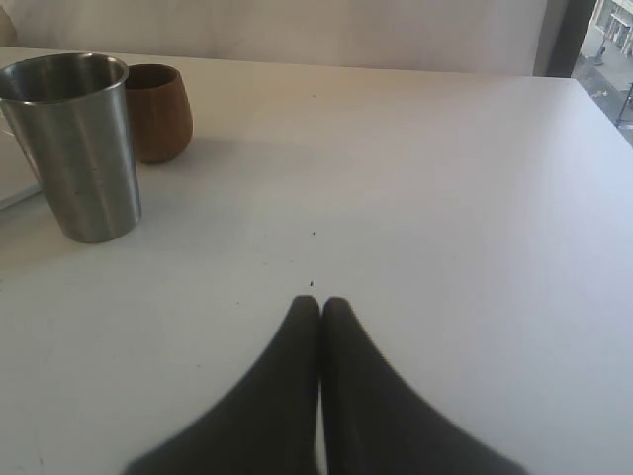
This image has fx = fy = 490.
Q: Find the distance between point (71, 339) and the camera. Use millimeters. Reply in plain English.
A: The distance from the camera to point (71, 339) is 293 millimeters.
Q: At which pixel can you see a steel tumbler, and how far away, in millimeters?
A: (76, 148), 313 millimeters
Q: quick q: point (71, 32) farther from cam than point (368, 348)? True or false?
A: True.
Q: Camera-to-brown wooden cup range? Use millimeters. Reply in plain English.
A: The scene depth at the brown wooden cup is 424 millimeters.
